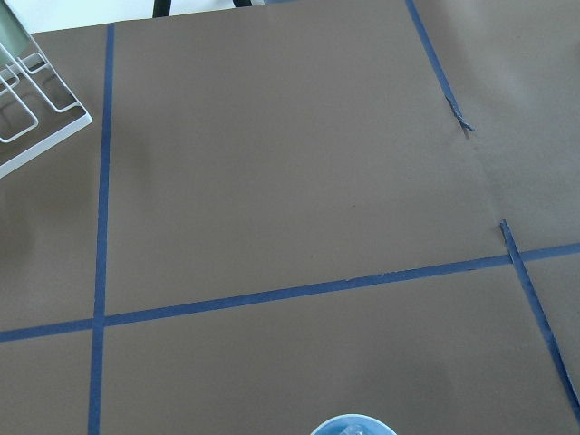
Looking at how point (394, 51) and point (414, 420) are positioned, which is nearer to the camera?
point (414, 420)

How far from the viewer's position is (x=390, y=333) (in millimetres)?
381

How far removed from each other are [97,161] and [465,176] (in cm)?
39.9

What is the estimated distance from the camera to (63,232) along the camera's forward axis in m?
0.43

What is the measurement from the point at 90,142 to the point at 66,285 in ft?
0.54

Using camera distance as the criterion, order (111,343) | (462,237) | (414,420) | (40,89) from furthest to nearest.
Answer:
(40,89) → (462,237) → (111,343) → (414,420)

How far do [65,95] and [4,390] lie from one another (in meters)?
0.32

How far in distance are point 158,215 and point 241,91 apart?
0.18 m

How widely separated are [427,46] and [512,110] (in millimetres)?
132

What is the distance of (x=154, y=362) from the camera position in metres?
0.37

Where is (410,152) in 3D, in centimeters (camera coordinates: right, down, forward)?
(13.2, -7.4, 46.3)

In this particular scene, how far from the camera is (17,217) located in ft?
1.43

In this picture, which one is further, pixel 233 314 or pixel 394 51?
pixel 394 51

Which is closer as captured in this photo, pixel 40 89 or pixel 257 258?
pixel 257 258

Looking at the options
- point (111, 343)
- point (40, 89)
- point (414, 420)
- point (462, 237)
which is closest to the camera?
point (414, 420)

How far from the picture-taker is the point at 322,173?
0.45 metres

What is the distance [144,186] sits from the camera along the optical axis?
450mm

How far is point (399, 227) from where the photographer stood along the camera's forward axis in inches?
16.77

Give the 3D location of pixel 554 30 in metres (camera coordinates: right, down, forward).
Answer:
(0.340, -0.245, 0.540)

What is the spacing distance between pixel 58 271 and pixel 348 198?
11.71 inches

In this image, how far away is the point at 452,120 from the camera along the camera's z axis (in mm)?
481

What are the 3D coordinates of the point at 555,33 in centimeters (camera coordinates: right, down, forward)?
(34.0, -24.0, 53.9)

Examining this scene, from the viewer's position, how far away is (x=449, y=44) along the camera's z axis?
0.53m
